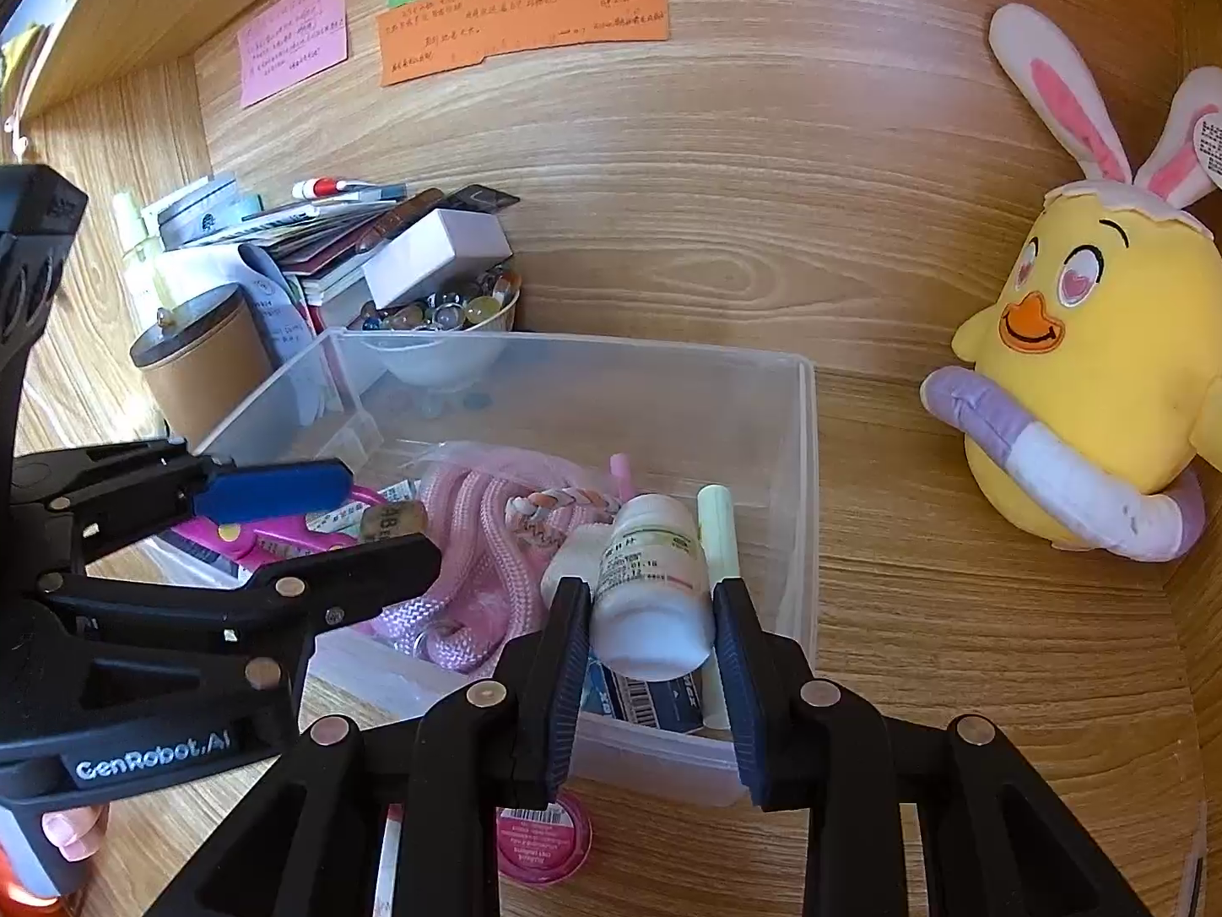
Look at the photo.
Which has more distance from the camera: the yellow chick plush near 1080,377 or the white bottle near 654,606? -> Seen from the camera, of the white bottle near 654,606 and the yellow chick plush near 1080,377 the further one is the yellow chick plush.
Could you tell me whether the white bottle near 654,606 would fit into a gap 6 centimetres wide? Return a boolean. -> true
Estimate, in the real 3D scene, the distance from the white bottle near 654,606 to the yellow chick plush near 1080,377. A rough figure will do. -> The segment joining the white bottle near 654,606 and the yellow chick plush near 1080,377 has a length of 18 centimetres.
